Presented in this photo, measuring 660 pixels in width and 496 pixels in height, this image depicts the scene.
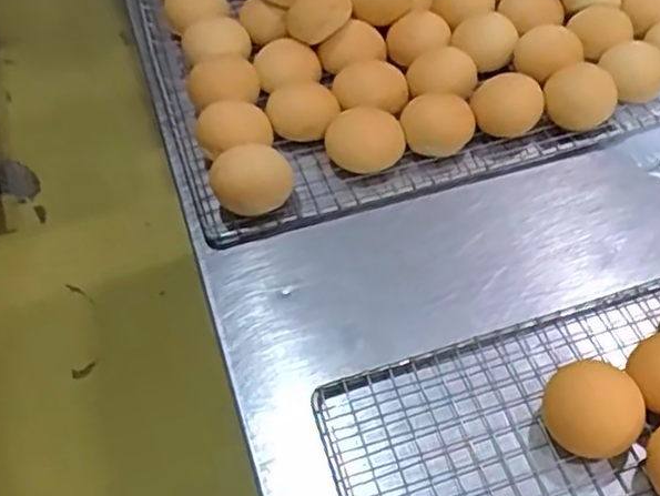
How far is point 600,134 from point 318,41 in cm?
33.7

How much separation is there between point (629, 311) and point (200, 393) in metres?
1.426

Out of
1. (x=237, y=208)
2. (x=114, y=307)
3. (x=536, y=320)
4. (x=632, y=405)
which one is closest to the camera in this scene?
(x=632, y=405)

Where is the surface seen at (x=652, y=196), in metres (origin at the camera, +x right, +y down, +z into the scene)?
(0.330, -0.053, 0.715)

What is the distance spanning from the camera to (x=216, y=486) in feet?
6.371

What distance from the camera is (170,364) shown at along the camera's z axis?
6.033 feet

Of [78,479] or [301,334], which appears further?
[78,479]

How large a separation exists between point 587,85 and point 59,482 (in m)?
1.689

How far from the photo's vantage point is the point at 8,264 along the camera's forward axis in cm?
197.9

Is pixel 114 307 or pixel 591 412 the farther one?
pixel 114 307

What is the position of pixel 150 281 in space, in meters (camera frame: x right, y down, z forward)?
(-0.408, 0.081, 1.735)

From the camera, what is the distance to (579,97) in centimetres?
75.2

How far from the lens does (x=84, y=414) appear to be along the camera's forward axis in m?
1.887

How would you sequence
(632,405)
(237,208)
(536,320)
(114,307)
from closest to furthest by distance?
(632,405) → (536,320) → (237,208) → (114,307)

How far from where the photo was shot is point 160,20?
0.949 meters

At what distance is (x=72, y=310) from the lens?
6.002 ft

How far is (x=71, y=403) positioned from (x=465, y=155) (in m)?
1.446

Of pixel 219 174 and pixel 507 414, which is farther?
pixel 219 174

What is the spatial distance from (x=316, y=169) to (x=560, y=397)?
14.38 inches

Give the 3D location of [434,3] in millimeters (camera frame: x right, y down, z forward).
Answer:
(126, -289, 880)

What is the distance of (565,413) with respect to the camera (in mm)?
528

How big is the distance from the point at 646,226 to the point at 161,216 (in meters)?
1.474

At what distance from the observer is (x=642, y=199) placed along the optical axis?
71.3 cm
